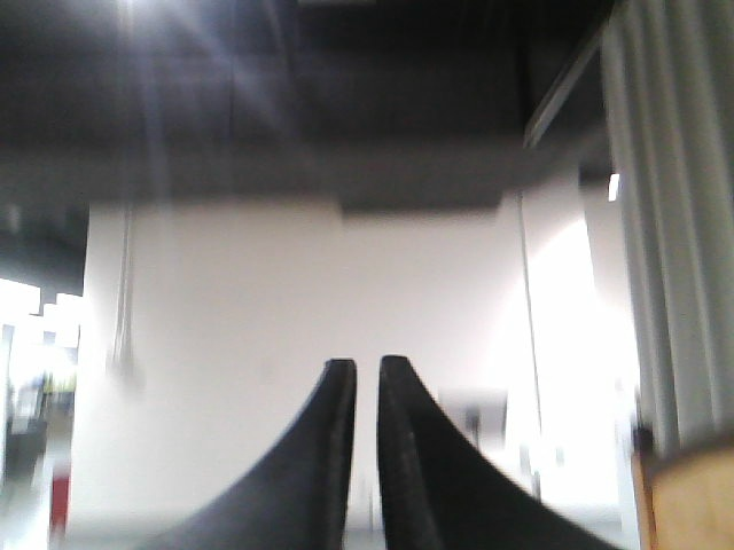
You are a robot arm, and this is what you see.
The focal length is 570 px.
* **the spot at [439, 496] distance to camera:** 11.2 cm
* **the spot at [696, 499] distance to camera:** 119.0 cm
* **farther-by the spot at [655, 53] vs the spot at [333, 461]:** 168.9 cm
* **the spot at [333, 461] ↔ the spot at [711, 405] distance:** 167.3 cm
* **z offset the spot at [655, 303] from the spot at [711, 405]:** 29.3 cm
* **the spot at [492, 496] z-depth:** 9.5 cm
